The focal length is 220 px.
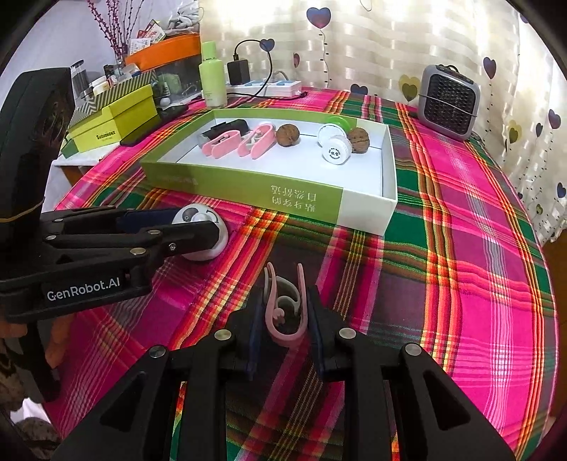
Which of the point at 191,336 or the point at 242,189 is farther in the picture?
the point at 242,189

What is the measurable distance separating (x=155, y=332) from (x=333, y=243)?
136mm

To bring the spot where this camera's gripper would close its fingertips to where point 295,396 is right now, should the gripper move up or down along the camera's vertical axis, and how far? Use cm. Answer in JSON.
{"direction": "down", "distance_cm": 4.5}

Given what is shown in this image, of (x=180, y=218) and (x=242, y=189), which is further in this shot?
(x=242, y=189)

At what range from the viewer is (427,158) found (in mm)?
225

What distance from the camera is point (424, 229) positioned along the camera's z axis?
0.499 feet

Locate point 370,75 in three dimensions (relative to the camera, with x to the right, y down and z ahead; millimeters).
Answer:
(222, -409, 402)

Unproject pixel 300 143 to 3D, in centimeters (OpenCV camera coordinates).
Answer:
(2.2, -11.3, 24.3)

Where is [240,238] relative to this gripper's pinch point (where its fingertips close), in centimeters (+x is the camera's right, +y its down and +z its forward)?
(-3.2, -3.6, 2.9)

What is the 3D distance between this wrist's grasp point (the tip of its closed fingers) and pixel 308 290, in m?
0.027

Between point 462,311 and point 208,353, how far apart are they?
0.155m

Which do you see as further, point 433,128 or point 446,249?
point 433,128

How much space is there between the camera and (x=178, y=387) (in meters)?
0.061

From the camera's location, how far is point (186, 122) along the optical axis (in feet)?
1.125

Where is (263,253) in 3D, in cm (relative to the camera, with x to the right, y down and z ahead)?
(-1.3, 1.1, 14.8)

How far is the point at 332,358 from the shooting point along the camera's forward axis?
68 mm

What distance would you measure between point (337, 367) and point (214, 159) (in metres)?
0.237

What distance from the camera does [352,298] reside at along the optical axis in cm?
12.4

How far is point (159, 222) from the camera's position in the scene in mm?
147

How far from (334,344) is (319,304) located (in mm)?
25

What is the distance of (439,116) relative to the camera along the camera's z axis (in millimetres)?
268

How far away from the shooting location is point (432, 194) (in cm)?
18.0

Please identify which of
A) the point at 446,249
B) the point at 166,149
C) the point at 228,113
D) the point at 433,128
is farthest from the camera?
the point at 433,128

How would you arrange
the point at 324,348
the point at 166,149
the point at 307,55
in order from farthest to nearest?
the point at 307,55 > the point at 166,149 > the point at 324,348

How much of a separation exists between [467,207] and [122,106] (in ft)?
2.067

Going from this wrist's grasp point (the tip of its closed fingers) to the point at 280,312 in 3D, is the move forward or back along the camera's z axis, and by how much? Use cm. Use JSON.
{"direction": "back", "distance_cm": 2.1}

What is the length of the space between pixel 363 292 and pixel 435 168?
205mm
